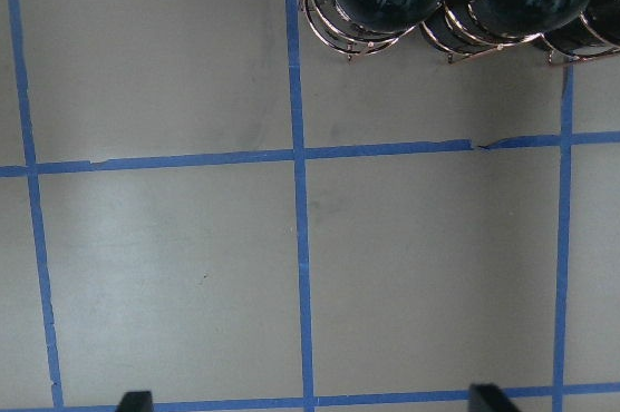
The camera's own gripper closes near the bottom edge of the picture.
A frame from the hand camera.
I need to center on the basket at (339, 37). Shift left or right?
Answer:
right
How far ahead of the fingertips, in the direction they point, is the basket at (339, 37) (mm)?
Answer:
304
Say whether I should move up or down, in my camera's view, to point at the basket at (339, 37).
Answer:
up
